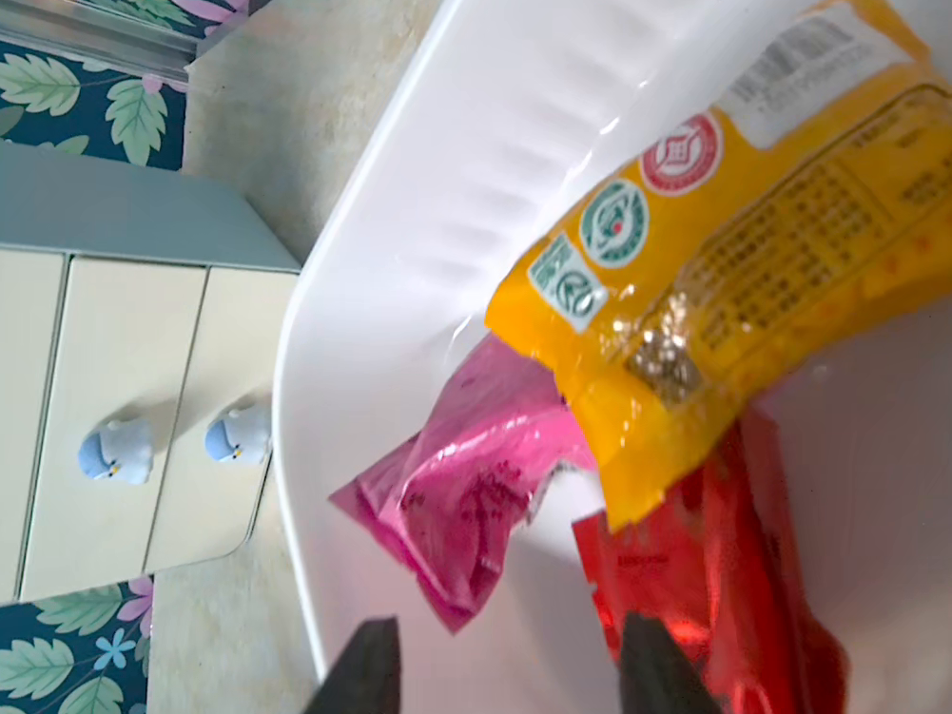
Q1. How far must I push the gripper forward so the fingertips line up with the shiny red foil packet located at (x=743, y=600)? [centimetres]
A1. 1.4 cm along the approach axis.

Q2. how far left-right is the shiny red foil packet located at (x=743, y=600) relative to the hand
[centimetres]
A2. 4.4 cm right, approximately.

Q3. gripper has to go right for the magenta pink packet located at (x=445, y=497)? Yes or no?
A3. no

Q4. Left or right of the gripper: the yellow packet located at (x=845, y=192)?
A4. Should be right.

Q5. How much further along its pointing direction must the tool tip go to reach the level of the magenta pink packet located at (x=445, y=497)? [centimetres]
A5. 6.4 cm.

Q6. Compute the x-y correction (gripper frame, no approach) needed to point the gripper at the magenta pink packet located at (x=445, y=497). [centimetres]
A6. It's 1.0 cm left and 3.1 cm down.

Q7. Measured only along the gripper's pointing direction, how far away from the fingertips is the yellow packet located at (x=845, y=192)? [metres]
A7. About 0.035 m along the axis.

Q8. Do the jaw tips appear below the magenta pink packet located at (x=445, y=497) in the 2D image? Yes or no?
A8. Yes.

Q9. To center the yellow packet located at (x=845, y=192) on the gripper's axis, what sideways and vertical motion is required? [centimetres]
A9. It's 5.7 cm right and 5.6 cm up.

